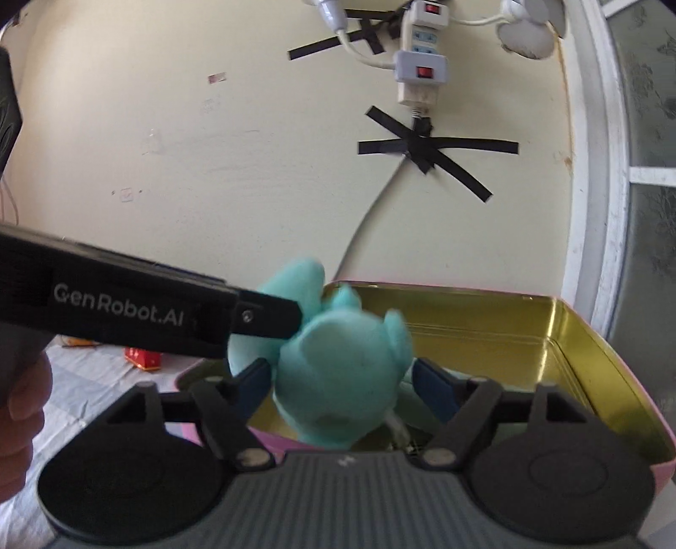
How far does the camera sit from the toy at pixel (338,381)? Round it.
12 centimetres.
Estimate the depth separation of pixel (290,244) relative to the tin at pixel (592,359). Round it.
23 centimetres.
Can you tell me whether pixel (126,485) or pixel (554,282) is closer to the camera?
Pixel (126,485).
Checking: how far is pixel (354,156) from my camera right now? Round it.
40 centimetres.
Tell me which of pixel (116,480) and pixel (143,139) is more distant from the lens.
Pixel (143,139).
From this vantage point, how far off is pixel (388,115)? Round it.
38 centimetres.
